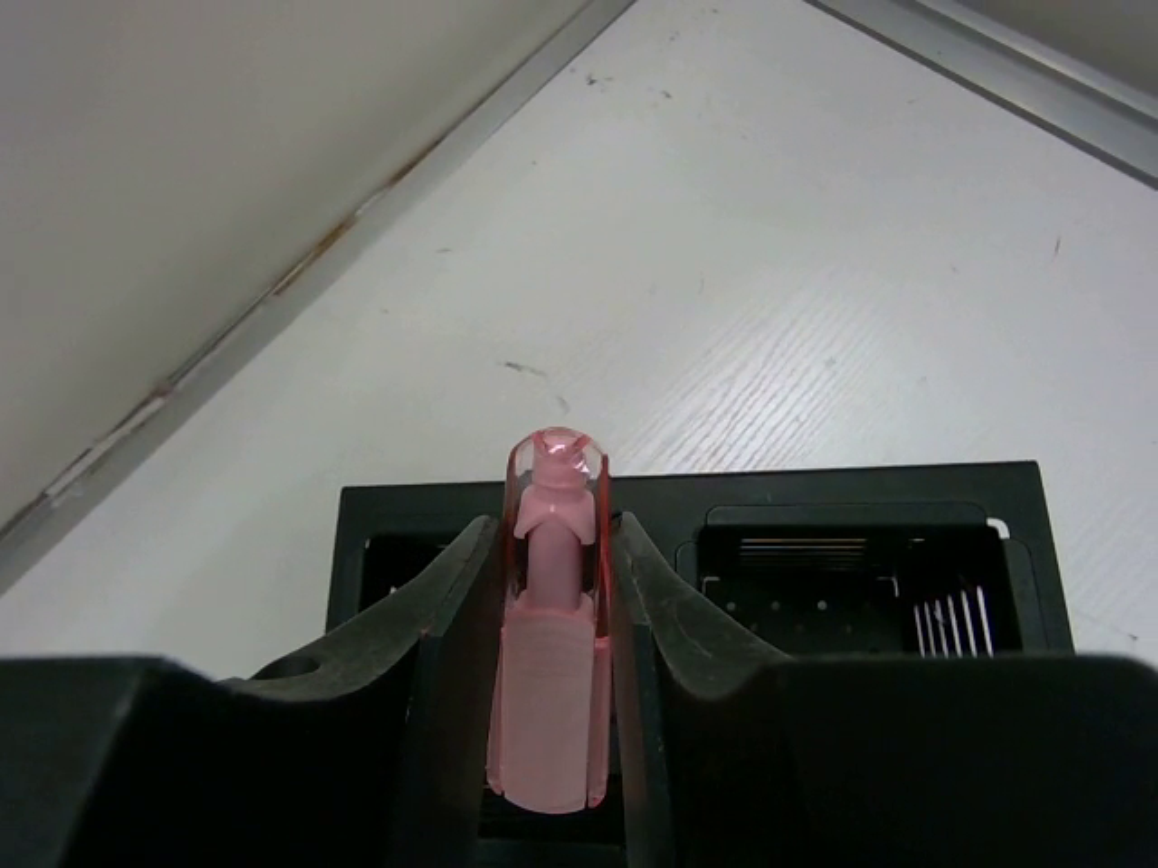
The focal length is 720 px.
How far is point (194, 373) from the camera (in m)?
0.403
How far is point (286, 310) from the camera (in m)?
0.404
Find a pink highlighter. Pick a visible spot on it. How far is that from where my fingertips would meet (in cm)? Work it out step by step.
Where the fingertips would meet: pixel (557, 531), depth ≈ 14.9 cm
Pink highlighter: pixel (552, 679), depth ≈ 15.4 cm
Ahead = object depth - fingertip depth = 15.4 - 14.9 = 0.5 cm
Right of the fingertips ≈ -0.1 cm
Down from the fingertips ≈ 3.3 cm
Straight-line distance = sqrt(ahead^2 + right^2 + down^2) = sqrt(0.5^2 + (-0.1)^2 + 3.3^2) = 3.3 cm
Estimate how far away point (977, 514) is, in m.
0.175
